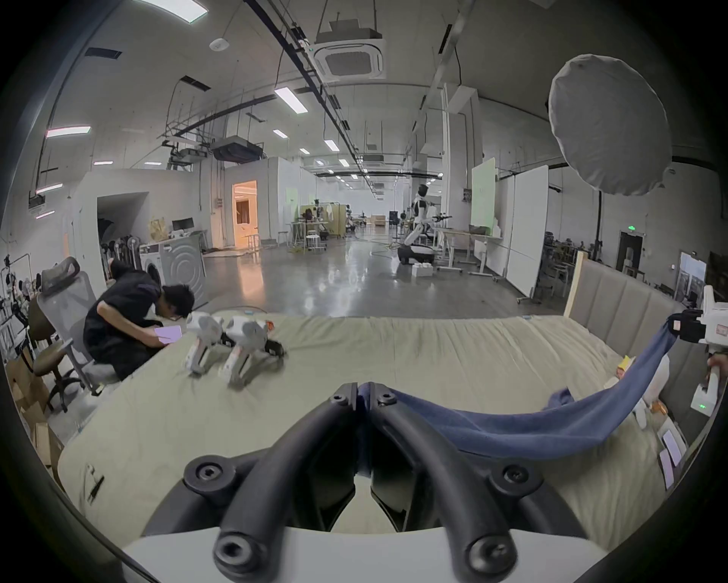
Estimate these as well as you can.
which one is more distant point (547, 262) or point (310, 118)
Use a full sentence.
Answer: Of point (547, 262) and point (310, 118), the more distant from the viewpoint is point (310, 118).
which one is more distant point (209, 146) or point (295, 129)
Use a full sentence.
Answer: Of point (209, 146) and point (295, 129), the more distant from the viewpoint is point (295, 129).
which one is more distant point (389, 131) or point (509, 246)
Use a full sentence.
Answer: Of point (389, 131) and point (509, 246), the more distant from the viewpoint is point (389, 131).
